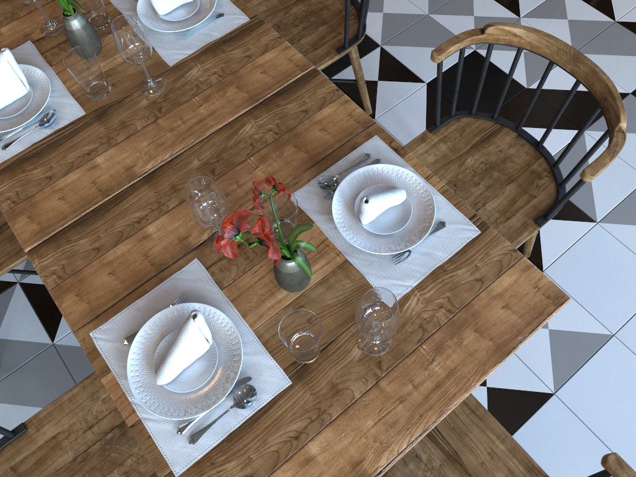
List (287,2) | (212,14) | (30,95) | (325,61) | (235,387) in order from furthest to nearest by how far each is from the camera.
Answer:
(287,2) → (325,61) → (212,14) → (30,95) → (235,387)

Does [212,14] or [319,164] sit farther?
[212,14]

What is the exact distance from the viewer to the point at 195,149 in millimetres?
1366

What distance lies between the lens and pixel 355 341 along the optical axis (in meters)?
1.12

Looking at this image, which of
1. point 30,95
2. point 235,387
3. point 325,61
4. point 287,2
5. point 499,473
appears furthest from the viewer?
point 287,2

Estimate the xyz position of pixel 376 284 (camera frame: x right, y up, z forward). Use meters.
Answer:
(0.12, -0.15, 1.17)

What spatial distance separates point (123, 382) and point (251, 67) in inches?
33.7

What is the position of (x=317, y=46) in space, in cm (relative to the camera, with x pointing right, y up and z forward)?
(0, 58, 191)

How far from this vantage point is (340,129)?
137 centimetres

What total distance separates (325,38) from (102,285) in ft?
3.83

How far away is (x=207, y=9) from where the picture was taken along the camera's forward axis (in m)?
1.59

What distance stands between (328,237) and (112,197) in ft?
1.74

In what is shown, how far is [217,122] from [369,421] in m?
0.80

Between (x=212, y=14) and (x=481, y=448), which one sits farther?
(x=212, y=14)

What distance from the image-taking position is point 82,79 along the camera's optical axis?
1.37 metres

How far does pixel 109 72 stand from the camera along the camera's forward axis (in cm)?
150

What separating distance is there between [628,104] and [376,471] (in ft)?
6.57

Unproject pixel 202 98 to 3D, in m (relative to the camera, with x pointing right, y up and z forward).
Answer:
(-0.30, 0.31, 1.44)

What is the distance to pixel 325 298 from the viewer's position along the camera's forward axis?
1166 millimetres

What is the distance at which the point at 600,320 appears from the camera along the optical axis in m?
1.88

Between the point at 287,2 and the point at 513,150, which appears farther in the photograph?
the point at 287,2

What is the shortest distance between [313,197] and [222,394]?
1.57ft

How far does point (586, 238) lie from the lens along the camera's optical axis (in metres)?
2.03
